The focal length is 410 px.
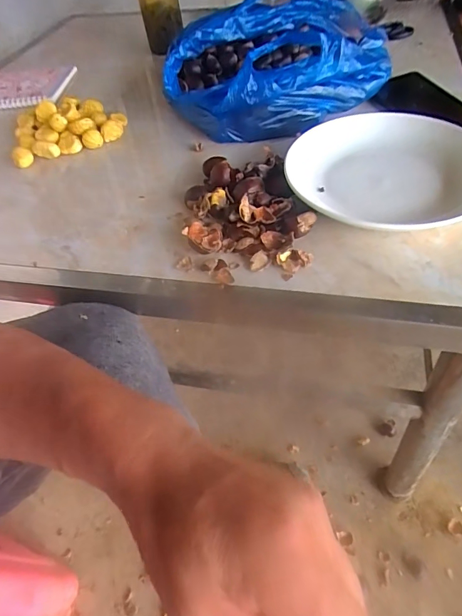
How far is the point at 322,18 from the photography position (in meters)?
0.627

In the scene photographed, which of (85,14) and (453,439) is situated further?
(85,14)

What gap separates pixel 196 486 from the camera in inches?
6.72

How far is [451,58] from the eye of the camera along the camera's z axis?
2.096 ft

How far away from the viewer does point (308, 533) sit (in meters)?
0.153

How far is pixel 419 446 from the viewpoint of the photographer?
520 millimetres

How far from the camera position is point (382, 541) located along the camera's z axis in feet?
2.139

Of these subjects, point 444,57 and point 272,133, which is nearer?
point 272,133

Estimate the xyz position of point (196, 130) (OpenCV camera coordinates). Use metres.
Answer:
(-0.045, -0.236, 0.540)

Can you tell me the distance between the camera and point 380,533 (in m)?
0.661

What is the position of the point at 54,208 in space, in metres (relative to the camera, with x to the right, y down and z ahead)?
(-0.196, -0.111, 0.460)

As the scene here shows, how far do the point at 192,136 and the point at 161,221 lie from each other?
0.176 m

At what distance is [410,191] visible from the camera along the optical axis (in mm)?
405

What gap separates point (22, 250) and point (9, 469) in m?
0.210

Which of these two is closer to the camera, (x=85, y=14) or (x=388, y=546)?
(x=388, y=546)

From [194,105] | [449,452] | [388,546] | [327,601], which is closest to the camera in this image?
[327,601]

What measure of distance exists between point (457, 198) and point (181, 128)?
0.364 m

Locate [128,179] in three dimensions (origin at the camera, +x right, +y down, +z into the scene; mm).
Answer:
(-122, -154, 490)

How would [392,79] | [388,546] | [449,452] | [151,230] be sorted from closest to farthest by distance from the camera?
1. [151,230]
2. [392,79]
3. [388,546]
4. [449,452]

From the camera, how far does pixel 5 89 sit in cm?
71.0

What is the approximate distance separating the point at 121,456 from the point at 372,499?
0.638m

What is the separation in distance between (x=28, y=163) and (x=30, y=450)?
0.426 metres

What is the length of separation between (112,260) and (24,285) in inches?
3.31
